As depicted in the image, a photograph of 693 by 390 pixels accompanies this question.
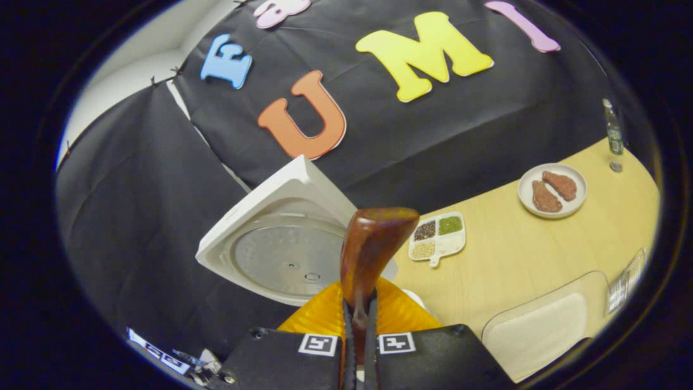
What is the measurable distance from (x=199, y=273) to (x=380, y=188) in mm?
959

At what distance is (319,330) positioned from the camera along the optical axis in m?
0.08

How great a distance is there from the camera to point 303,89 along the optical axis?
58.1 centimetres

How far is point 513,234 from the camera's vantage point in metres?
0.34

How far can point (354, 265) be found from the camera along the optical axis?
0.310ft

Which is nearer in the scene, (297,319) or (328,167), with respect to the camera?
(297,319)

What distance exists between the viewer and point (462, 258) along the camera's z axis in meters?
0.40

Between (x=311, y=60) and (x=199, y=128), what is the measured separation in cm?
55.0

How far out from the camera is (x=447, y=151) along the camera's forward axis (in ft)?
1.83

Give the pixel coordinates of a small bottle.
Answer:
[612,132]

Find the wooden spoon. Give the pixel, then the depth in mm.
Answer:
(371, 245), 87 mm

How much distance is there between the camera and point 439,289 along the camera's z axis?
364 mm

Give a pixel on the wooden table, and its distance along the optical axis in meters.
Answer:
(519,264), 0.275 meters

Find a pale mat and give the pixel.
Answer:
(541, 327)

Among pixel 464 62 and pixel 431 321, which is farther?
pixel 464 62

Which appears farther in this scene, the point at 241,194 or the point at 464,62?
the point at 241,194

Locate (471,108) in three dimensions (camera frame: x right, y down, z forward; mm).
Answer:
(367, -296, 469)

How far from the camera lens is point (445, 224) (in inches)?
20.18

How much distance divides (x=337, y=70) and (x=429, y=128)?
35.9cm

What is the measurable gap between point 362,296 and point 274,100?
2.376 ft

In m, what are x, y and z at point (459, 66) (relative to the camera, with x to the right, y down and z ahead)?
(0.329, -0.440, 0.413)

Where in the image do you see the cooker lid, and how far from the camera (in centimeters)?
(285,252), 20.2 centimeters
